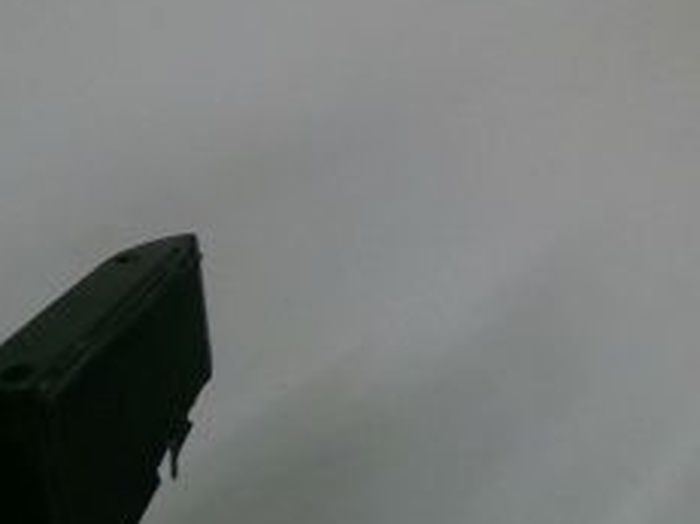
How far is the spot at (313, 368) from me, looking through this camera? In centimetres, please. Its depth is about 14.1 cm.
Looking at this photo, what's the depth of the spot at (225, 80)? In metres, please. I'd estimate 0.189 m.
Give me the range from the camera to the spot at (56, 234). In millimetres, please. Depth: 158 mm.
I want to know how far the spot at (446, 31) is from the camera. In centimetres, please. Approximately 20.5 cm.
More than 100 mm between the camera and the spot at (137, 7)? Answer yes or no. yes
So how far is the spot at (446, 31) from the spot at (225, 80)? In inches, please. It comes to 2.8 in.
